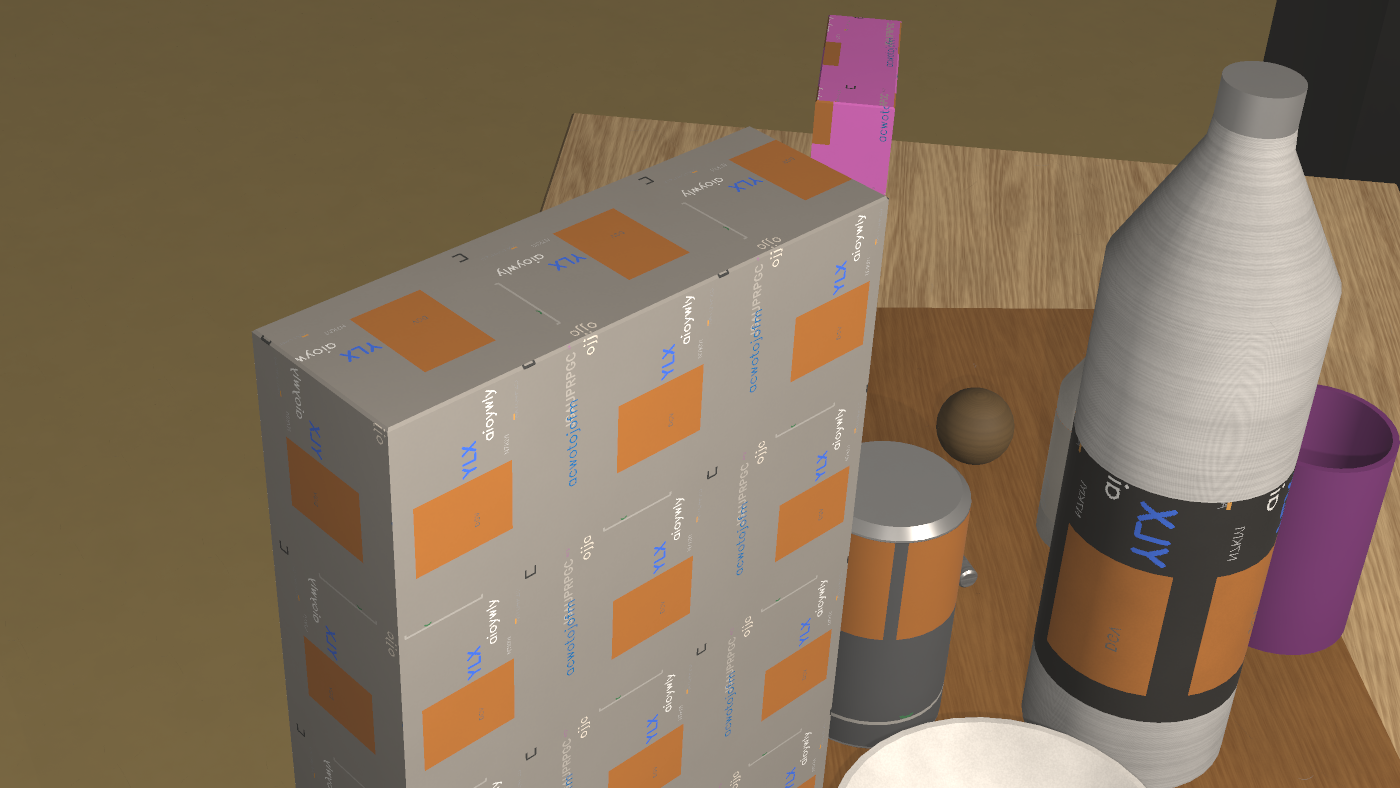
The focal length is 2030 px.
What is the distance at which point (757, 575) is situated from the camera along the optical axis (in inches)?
26.26

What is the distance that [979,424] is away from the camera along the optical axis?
3.348 feet

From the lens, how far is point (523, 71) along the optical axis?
314.3 centimetres

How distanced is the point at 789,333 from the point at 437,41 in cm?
269.2

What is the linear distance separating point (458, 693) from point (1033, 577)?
45.5cm

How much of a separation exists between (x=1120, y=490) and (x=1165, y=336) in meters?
0.074

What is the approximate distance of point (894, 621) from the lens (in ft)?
2.714

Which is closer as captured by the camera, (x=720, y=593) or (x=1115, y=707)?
(x=720, y=593)

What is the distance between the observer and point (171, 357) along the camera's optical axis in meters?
2.458

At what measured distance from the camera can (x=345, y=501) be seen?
543 millimetres

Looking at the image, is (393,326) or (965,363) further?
(965,363)

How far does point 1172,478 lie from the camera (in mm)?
768

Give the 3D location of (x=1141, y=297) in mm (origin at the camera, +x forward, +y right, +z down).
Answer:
(742, 162, -35)

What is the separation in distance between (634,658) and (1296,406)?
284 mm

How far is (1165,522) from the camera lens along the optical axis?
0.780 metres

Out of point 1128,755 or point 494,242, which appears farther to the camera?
point 1128,755

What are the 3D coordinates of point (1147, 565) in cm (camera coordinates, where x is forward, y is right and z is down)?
(79.4, 17.5, 6.7)
